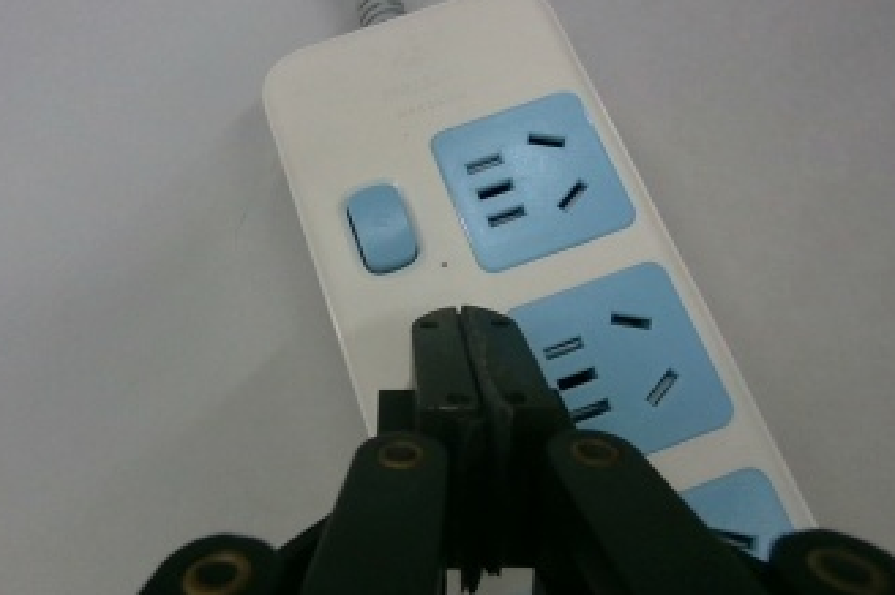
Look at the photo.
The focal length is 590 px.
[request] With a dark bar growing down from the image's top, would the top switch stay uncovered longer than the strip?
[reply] Yes.
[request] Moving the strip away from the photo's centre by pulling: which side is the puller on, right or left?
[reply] Left.
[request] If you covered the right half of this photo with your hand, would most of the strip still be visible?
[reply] Yes.
